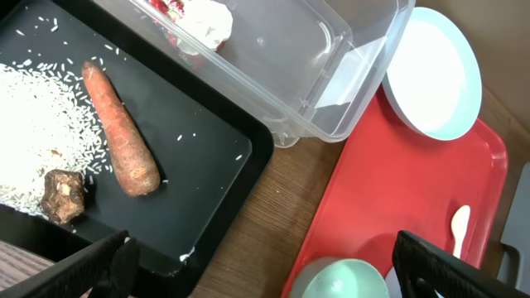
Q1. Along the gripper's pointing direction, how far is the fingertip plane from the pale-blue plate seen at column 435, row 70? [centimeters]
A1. Estimated 33.3 centimeters.

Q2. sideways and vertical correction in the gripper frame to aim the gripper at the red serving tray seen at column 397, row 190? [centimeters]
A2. It's 18.5 centimeters to the right and 14.3 centimeters down.

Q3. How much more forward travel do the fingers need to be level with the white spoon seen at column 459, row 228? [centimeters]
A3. About 23.7 centimeters.

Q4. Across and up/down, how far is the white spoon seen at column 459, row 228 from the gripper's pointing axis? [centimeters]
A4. The sideways and vertical offset from the gripper's axis to the white spoon seen at column 459, row 228 is 29.1 centimeters to the right and 20.9 centimeters down.

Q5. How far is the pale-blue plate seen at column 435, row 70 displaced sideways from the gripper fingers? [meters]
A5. About 0.249 meters to the right.

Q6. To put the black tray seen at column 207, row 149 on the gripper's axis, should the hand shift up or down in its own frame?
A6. In the end effector's frame, the vertical direction toward the black tray seen at column 207, row 149 is down.

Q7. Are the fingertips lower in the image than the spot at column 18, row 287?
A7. No.

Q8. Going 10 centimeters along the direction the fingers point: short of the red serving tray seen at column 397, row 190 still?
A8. Yes.

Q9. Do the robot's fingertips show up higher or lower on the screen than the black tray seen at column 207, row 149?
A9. The robot's fingertips are lower in the 2D image.

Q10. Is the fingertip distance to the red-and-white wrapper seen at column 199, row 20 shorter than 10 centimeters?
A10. No.

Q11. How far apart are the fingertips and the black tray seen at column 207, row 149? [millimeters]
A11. That's about 201 millimeters.

